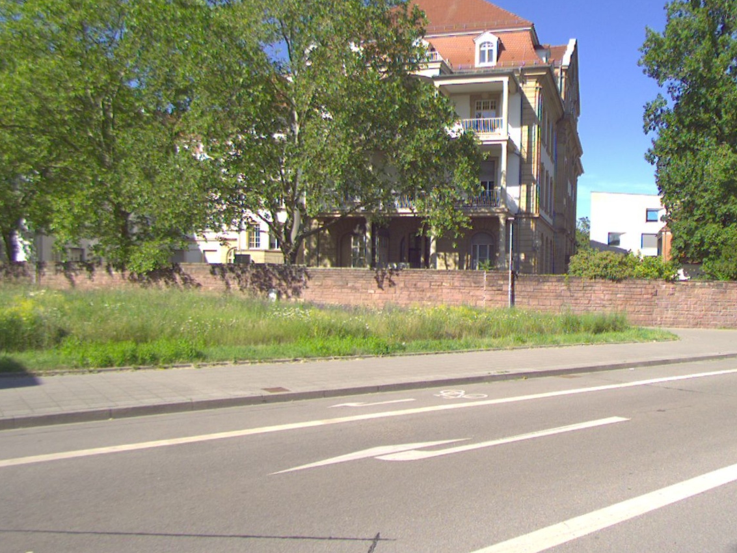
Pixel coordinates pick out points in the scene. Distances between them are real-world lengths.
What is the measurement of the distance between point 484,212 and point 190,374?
101 ft

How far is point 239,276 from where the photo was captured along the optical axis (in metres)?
34.5

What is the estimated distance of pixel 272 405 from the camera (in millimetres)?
9138

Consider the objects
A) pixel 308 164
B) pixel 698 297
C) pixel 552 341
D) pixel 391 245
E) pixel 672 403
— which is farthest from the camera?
pixel 391 245

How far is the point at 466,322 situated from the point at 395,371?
6.85m

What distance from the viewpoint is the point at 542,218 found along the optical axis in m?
43.2

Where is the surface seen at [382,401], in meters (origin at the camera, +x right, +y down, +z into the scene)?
(0.23, 1.77, 9.52)

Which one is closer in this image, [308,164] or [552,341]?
[552,341]

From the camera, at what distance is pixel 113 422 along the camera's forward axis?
8.03m

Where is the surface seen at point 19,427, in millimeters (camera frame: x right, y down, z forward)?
(-3916, 1650, 7795)

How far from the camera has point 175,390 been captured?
31.2ft

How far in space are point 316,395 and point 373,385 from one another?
1068mm

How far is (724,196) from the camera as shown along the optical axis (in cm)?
3512

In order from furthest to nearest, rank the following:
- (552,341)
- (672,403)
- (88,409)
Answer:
(552,341) → (672,403) → (88,409)

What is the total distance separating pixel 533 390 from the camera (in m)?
10.5

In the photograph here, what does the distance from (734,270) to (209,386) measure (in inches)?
1136

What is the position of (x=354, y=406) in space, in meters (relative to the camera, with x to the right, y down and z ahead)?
(-0.18, 1.74, 9.03)

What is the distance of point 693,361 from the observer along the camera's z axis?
50.9ft

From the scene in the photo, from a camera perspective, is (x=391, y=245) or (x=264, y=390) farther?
(x=391, y=245)

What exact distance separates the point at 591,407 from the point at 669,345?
36.2ft

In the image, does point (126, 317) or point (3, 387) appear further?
point (126, 317)

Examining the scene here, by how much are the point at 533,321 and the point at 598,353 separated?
3.94 meters

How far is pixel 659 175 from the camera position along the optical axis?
3865cm
